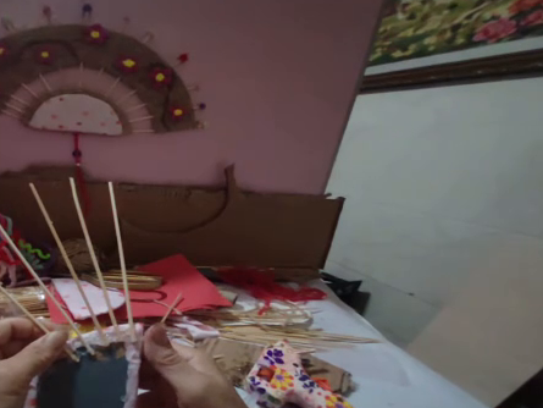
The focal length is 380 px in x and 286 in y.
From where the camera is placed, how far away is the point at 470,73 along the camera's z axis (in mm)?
1601

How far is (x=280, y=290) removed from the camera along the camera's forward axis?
638 mm

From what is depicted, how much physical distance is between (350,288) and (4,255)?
1633mm

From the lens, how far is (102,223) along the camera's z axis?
57.3 cm

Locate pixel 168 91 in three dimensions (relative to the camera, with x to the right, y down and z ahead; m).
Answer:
(-0.150, -0.228, 0.584)

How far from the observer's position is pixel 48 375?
0.21m

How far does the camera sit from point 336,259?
201.4 cm

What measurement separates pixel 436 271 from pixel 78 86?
1.52 m

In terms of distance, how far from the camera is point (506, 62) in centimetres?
151.8

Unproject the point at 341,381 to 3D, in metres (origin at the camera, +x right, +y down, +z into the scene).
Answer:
(0.064, 0.233, 0.419)

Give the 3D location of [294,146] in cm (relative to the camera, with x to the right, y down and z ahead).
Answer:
(2.8, -12.7, 71.7)

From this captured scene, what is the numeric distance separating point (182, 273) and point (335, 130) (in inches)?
16.21

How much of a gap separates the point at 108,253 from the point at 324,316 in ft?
1.13

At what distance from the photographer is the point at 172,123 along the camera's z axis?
605 mm

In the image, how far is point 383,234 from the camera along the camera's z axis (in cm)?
182.8

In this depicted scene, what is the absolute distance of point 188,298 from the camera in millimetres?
486
